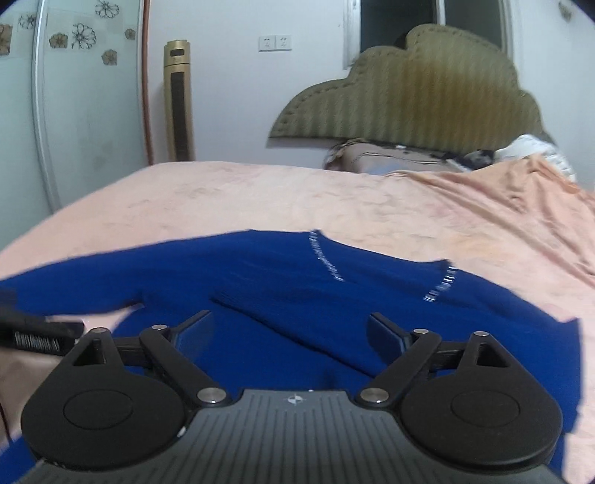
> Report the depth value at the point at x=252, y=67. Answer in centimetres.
Its depth is about 122.9 cm.
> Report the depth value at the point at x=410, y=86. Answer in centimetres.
Its depth is about 120.0 cm.
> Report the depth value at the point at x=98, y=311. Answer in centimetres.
Its depth is about 24.7 cm.
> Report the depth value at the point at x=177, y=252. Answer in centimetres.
Its depth is about 34.4 cm.
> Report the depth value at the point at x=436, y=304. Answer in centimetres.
Its depth is about 26.9 cm.
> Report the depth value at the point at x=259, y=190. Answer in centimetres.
Its depth is about 57.0 cm.
